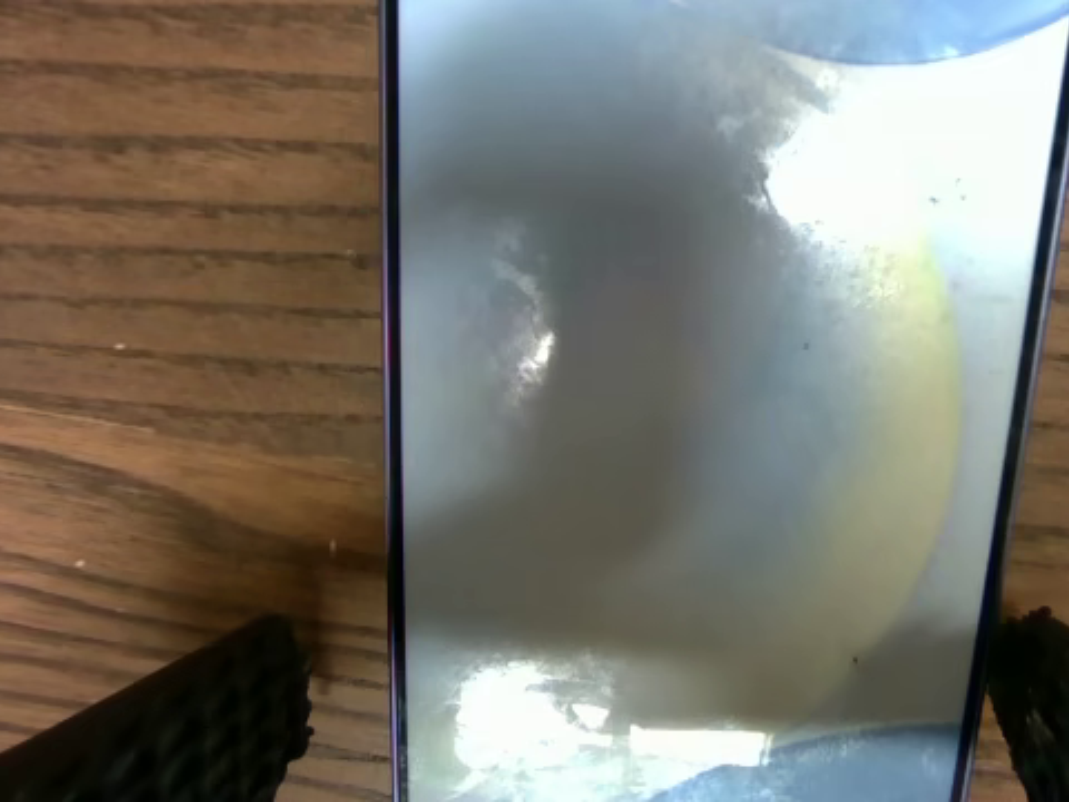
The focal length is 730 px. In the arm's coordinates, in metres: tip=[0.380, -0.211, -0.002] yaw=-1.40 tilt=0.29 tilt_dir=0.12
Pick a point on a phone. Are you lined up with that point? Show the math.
Phone: at (724, 190)
Going straight down, the gripper lands at: (627, 651)
Gap right in the picture ≈ 0.011 m
Gap up in the picture ≈ 0.060 m
Picture right, in the arm's axes = (cos(yaw), sin(yaw)) = (cos(-1.40), sin(-1.40)) = (0.170, -0.985)
Picture up, in the arm's axes = (-sin(yaw), cos(yaw)) = (0.985, 0.170)
Move = gap right × picture right + gap up × picture up = 0.011 × (0.170, -0.985) + 0.060 × (0.985, 0.170) = (0.061, -0.001) m
Goal = tip + move = (0.380, -0.211) + (0.061, -0.001) = (0.441, -0.212) m
Length of the move = √(0.061² + (-0.001)²) = 0.061 m
Lined up (within 0.02 m)? 0.061 ≥ 0.02, so no
